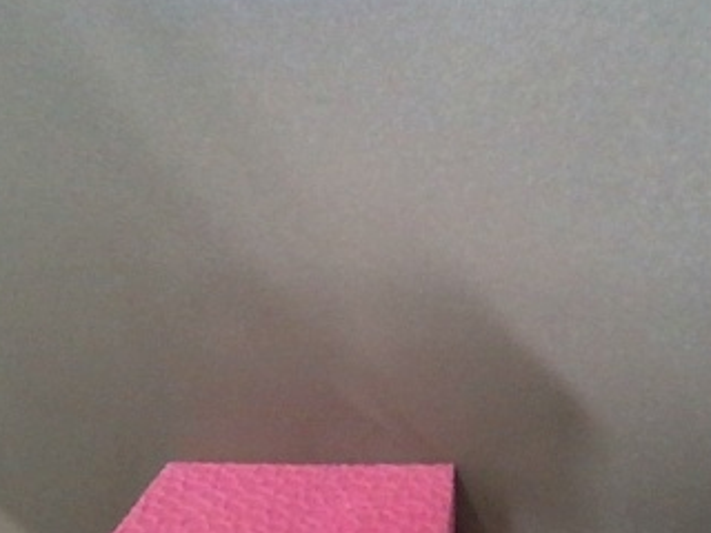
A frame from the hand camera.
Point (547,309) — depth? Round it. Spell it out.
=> Sixteen centimetres.
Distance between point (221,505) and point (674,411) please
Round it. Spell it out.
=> Nine centimetres.
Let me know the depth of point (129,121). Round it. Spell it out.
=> Sixteen centimetres.
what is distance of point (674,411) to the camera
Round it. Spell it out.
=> Sixteen centimetres.
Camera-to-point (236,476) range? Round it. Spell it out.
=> Seventeen centimetres.
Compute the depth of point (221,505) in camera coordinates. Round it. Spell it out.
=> Sixteen centimetres.
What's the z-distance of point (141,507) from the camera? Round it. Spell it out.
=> Sixteen centimetres.
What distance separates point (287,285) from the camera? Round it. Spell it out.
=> Seventeen centimetres.
